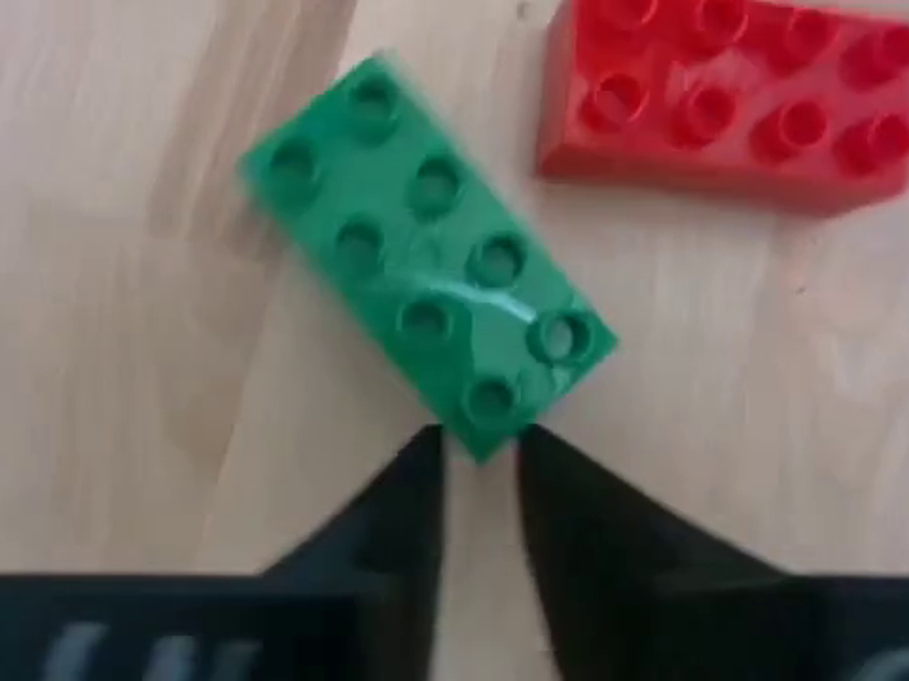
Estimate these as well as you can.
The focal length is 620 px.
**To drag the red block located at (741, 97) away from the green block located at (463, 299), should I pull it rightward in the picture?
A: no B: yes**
B

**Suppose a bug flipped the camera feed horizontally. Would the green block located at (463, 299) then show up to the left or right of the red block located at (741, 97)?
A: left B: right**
B

